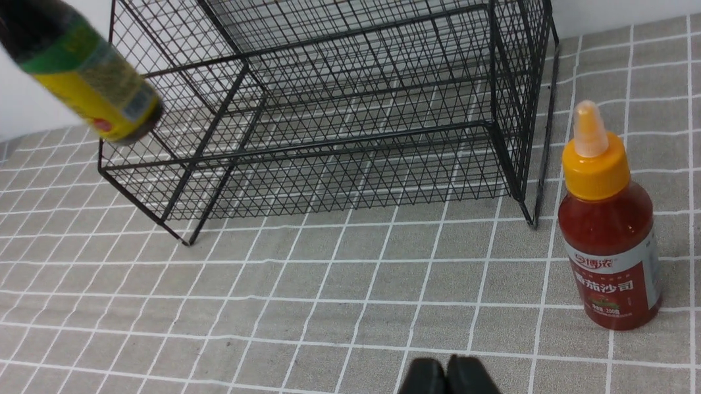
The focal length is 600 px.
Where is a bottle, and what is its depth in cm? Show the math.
Position in the image: (607, 204)
Edge pixels: (558, 220), (652, 210)
Size in pixels = √((652 - 558)² + (220 - 210)²) = 95 px
True size ≈ 5.0 cm
Depth = focal length · true size / size in pixels = 600 · 5.0 / 95 = 31.6 cm
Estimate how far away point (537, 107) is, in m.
0.556
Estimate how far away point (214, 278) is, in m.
0.599
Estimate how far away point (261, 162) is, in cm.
68.0
